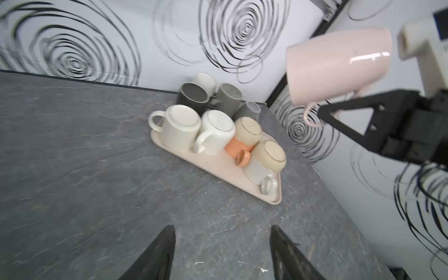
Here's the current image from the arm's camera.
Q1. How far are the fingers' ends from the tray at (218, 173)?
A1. 31.3 centimetres

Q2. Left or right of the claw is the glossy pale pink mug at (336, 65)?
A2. right

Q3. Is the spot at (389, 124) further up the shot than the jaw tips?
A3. yes

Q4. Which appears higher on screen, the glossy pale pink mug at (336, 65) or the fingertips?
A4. the glossy pale pink mug at (336, 65)

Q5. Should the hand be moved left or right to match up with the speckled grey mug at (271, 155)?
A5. right

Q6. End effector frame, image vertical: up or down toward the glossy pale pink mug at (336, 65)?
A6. up

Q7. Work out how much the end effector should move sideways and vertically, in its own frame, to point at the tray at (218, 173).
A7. left: 0.7 centimetres; down: 16.1 centimetres

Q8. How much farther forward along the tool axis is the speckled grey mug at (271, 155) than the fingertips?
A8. 27.2 centimetres

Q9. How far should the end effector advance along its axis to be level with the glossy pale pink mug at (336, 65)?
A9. 14.0 centimetres

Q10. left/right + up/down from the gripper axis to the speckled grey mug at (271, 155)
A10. right: 12.5 centimetres; down: 11.3 centimetres

